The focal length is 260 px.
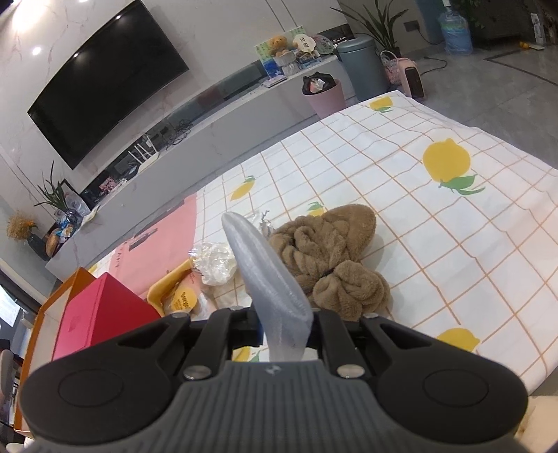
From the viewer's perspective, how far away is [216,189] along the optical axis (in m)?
0.53

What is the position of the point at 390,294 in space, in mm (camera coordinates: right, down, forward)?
(97, 50, 202)

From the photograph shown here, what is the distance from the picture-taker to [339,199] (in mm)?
337

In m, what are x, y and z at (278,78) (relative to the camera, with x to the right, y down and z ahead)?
(0.019, -1.041, 1.526)

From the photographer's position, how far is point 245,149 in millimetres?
1661

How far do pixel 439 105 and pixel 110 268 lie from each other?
63.26 inches

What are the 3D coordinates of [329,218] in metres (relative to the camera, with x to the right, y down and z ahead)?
(0.055, -0.017, 0.264)

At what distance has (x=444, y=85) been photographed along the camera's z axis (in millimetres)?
1205

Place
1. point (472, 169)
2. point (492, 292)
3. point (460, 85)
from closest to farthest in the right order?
point (492, 292) < point (472, 169) < point (460, 85)

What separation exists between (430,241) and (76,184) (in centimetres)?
241.7

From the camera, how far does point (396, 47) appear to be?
1.39 metres

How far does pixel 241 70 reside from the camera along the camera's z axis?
1550 mm

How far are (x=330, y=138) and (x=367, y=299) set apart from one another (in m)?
0.34

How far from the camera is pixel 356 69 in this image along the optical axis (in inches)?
49.90

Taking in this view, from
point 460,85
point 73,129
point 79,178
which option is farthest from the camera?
point 79,178

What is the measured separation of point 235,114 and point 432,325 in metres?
1.60

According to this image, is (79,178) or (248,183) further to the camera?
(79,178)

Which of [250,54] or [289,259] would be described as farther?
[250,54]

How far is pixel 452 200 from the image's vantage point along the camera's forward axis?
0.25 meters

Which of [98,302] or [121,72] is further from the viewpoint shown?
[121,72]

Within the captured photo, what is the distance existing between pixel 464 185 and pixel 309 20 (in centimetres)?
183.0

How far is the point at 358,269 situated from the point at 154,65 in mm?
1785

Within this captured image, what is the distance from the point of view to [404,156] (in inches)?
12.99
